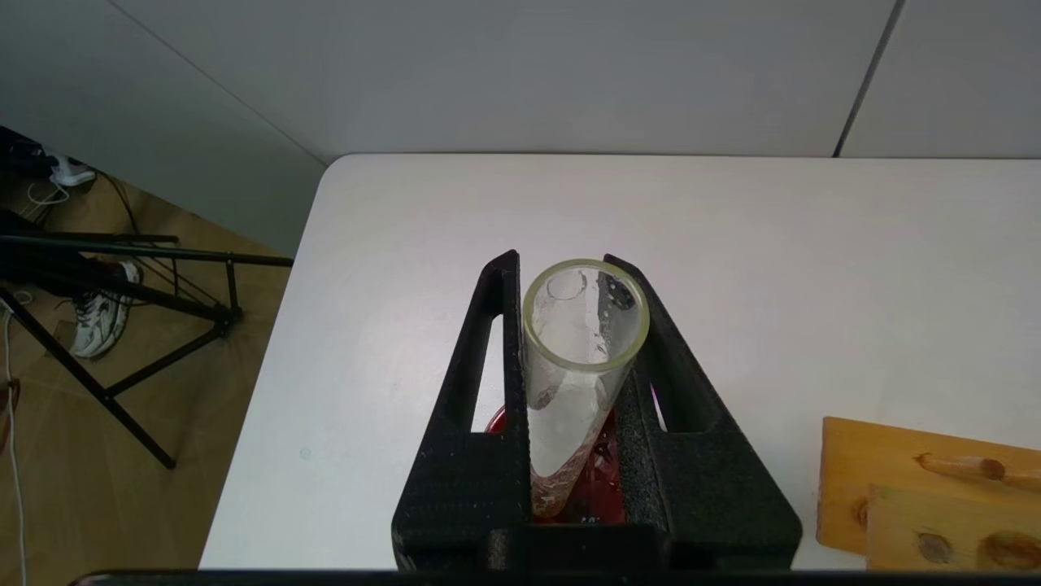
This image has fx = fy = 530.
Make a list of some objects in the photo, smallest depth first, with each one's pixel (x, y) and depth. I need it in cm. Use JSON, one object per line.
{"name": "wooden board", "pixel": [907, 530], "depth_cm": 18.8}
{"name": "wooden board", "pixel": [856, 456], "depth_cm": 26.3}
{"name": "black metal stand", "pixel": [187, 298], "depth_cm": 156.2}
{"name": "white sneaker", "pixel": [102, 320], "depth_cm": 162.1}

